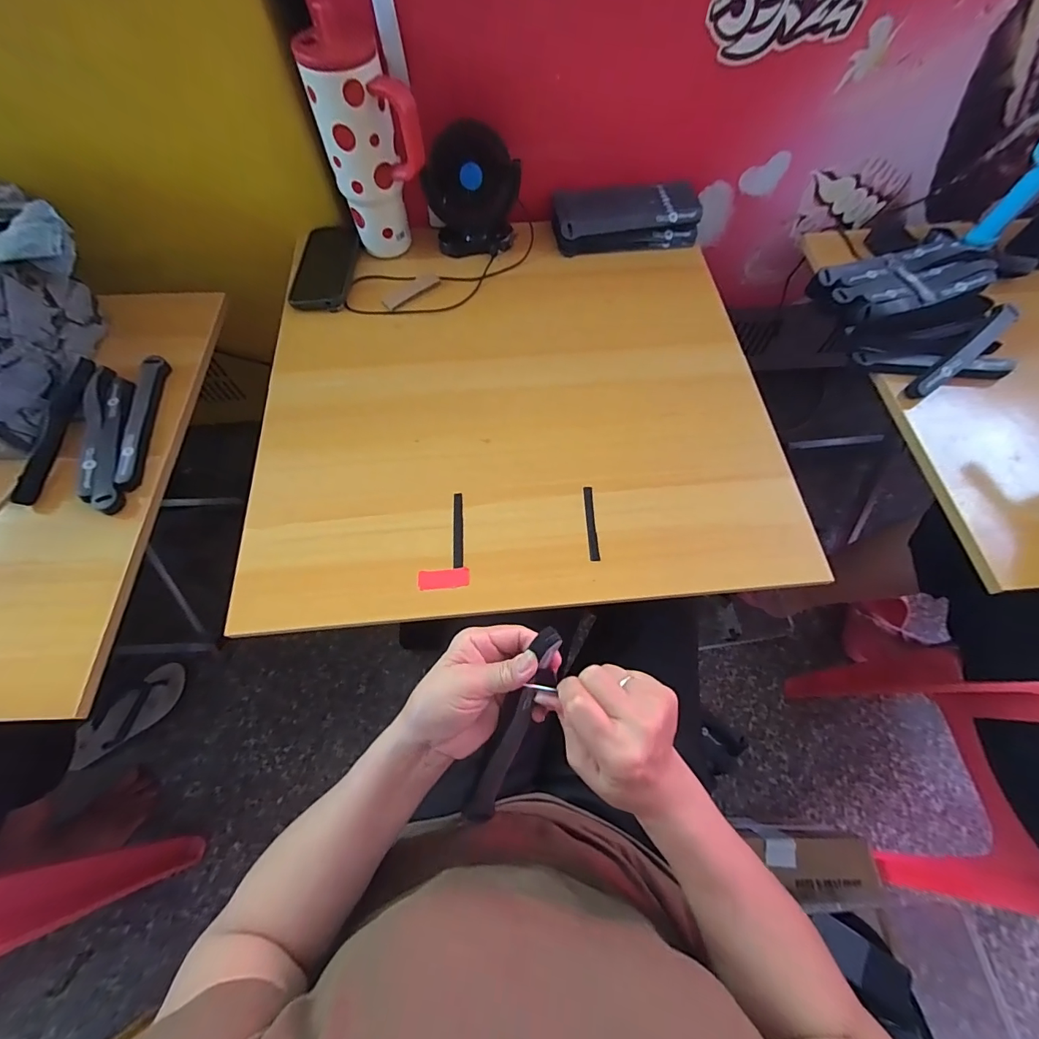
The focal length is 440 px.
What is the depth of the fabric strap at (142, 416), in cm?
55.7
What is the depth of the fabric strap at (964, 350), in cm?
57.2
